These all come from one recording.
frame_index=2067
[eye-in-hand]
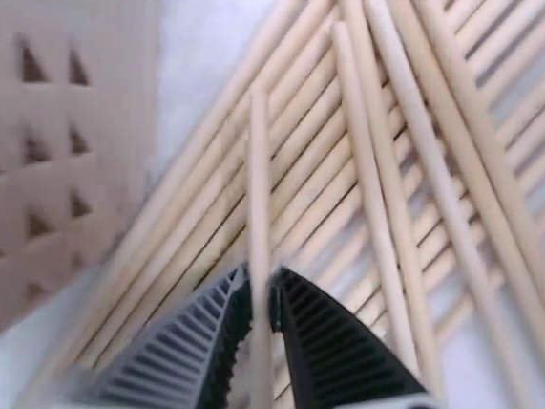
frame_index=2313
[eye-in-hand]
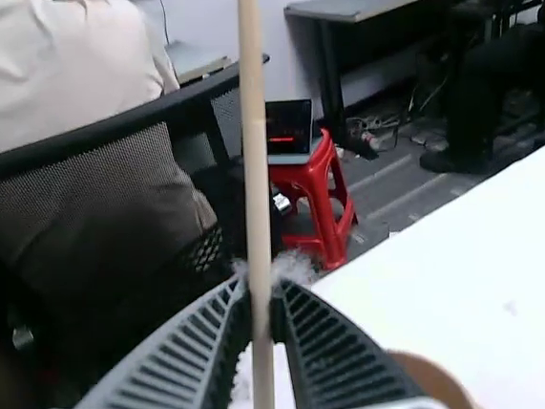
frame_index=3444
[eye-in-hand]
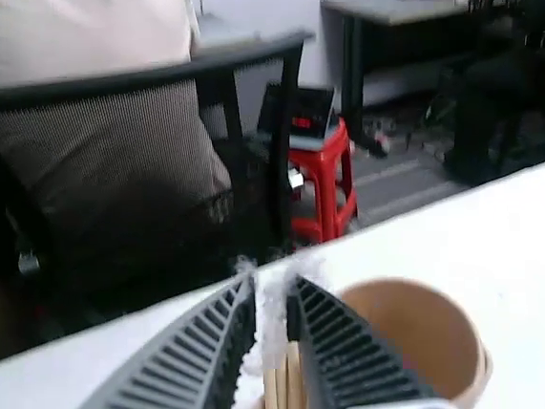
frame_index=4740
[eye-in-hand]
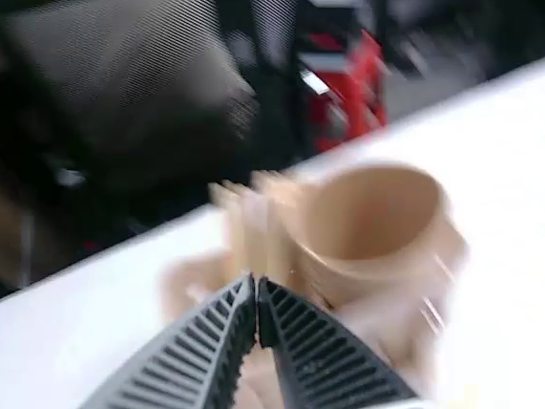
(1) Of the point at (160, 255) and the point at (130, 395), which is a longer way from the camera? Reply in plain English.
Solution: The farther one is the point at (160, 255).
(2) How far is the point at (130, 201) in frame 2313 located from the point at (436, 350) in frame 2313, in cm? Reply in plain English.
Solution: It's about 41.3cm.
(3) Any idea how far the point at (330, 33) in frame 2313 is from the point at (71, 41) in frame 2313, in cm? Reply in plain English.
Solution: Somewhere around 146.7cm.
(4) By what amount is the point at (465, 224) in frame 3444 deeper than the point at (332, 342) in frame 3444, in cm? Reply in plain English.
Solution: I'd say 41.0cm.
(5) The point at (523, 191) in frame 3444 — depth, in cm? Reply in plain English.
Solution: Estimated at 54.4cm.
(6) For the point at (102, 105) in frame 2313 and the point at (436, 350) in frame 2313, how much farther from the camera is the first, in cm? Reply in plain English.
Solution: Something like 21.8cm.
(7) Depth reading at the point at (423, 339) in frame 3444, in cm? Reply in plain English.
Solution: 22.6cm, roughly.
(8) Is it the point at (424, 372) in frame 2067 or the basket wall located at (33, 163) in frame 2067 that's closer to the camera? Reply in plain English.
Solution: Going with the basket wall located at (33, 163) in frame 2067.
